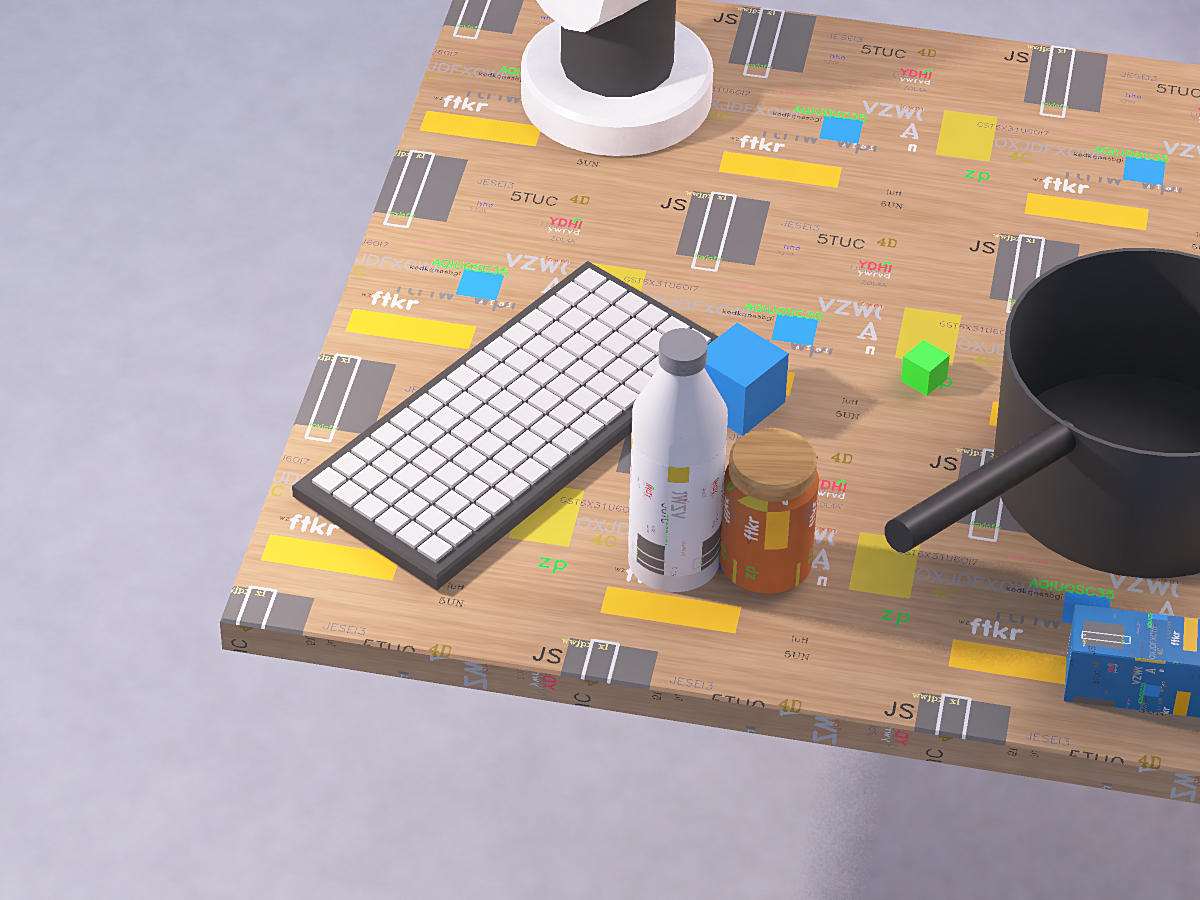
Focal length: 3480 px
Checking: how far is the jar @ 769,511 from the cube @ 747,376, in meters? Just the number.

0.17

Between point 697,853 and the bottle @ 677,469, which is at greater depth?

point 697,853

Point 386,490 closer than 1 m to the lens? (Y/N)

N

closer one? point 338,886 / the jar @ 769,511

jar @ 769,511

Please determine whether point 648,781 is closer to the camera than point 628,303. (Y/N)

N

i need the depth for the cube @ 747,376
Measure in meters. Just the number.

2.34

